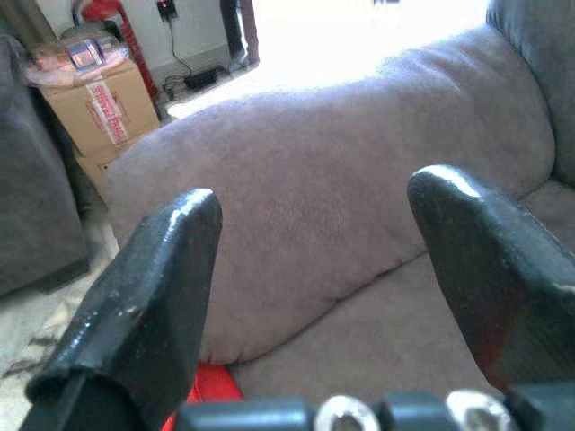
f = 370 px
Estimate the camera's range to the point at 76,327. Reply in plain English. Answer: It's about 5.7 cm away.
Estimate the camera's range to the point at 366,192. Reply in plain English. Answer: It's about 36.2 cm away.
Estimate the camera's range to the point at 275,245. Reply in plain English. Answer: It's about 32.6 cm away.
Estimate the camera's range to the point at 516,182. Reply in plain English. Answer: It's about 44.3 cm away.
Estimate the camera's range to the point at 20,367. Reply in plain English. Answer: It's about 82.5 cm away.
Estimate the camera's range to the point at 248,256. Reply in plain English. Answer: It's about 32.0 cm away.
